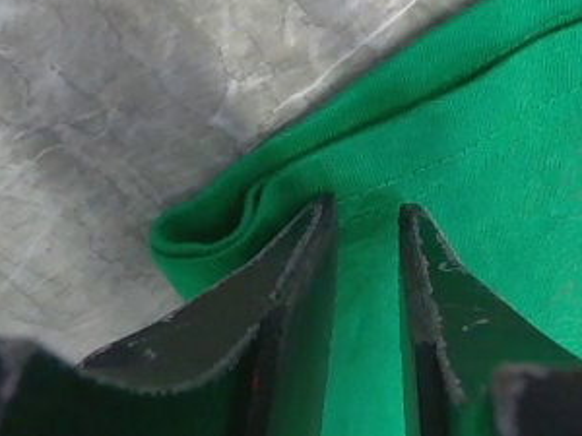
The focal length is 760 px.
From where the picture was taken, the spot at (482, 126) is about 6 inches away.
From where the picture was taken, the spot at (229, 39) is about 5 inches away.
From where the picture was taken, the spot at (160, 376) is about 3 inches away.
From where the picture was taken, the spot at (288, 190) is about 6 inches away.
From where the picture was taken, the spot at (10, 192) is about 5 inches away.
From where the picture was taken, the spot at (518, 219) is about 7 inches away.
